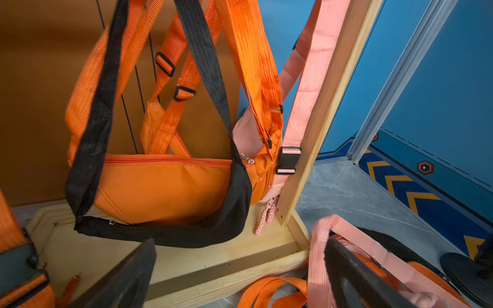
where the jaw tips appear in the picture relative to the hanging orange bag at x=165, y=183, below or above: below
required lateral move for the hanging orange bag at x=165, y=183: left
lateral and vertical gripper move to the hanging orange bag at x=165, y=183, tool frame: 5.4 inches to the left and 4.0 inches down
